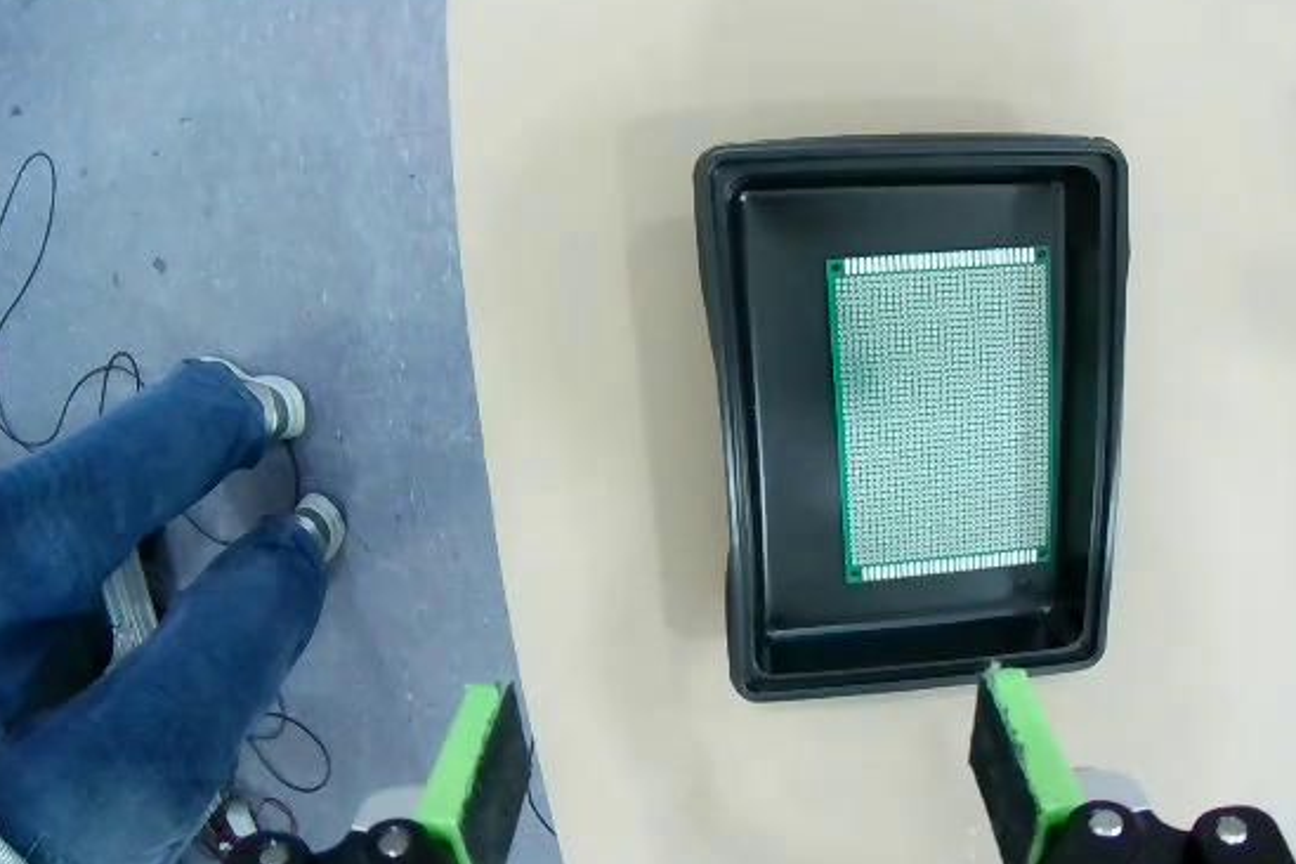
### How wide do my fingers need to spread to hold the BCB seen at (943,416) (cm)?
about 8.1 cm

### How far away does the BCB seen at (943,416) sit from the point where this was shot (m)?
about 0.297 m

